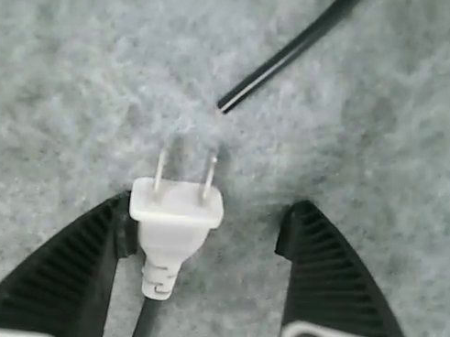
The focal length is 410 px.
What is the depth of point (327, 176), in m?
0.114
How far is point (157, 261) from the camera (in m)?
0.117
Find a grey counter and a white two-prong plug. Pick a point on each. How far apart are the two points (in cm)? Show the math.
Grey counter: at (8, 103), depth: about 10.3 cm
White two-prong plug: at (174, 206), depth: about 10.8 cm
Gap in the image plane: about 4.9 cm
Depth gap = 10.8 - 10.3 = 0.5 cm
Distance = sqrt(gap in the image plane^2 + depth gap^2) = sqrt(4.9^2 + 0.5^2) = 4.9 cm
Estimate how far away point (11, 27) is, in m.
0.095
